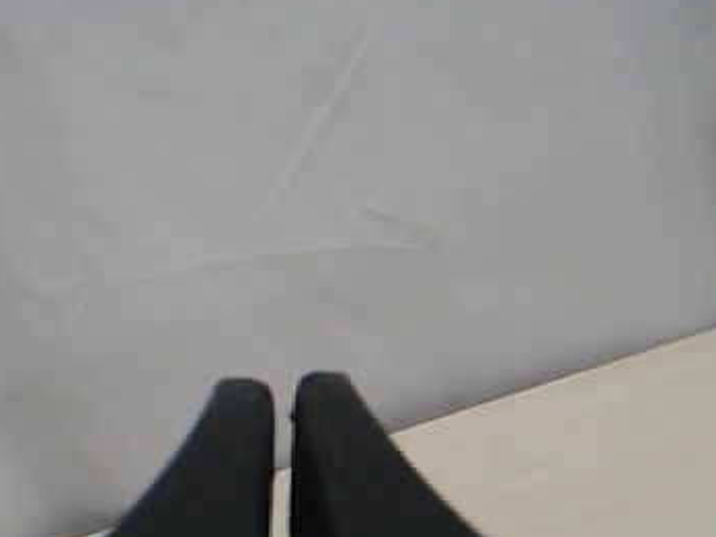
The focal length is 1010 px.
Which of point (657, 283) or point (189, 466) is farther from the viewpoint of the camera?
point (657, 283)

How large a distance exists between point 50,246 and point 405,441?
0.974 ft

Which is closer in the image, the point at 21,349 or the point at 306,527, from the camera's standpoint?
the point at 306,527

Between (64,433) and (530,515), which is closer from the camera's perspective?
(530,515)

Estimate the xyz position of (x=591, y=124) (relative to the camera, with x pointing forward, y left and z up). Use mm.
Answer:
(733, -164, 103)

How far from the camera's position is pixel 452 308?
765 mm

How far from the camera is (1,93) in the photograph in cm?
69.8

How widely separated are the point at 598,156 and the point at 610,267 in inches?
3.23

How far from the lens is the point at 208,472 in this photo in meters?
0.091

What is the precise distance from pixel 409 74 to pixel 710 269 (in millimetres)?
258

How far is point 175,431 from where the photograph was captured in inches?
30.59

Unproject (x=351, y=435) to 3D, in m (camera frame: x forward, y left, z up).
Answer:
(0.101, 0.001, -0.016)

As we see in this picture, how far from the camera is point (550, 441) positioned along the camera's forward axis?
0.680 meters

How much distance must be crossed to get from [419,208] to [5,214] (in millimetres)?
305

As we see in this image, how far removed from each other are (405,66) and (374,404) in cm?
25.6

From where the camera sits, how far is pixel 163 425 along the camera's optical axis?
776 millimetres

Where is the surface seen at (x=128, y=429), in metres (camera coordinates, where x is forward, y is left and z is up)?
(0.775, 0.177, -0.124)

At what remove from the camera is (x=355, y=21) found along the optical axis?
70.5 centimetres

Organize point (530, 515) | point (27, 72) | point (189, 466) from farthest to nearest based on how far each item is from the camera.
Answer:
point (27, 72) → point (530, 515) → point (189, 466)

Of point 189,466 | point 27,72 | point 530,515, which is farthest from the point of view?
point 27,72

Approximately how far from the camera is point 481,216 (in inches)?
29.47

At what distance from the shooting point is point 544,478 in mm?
640

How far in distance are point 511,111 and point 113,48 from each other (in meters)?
0.286
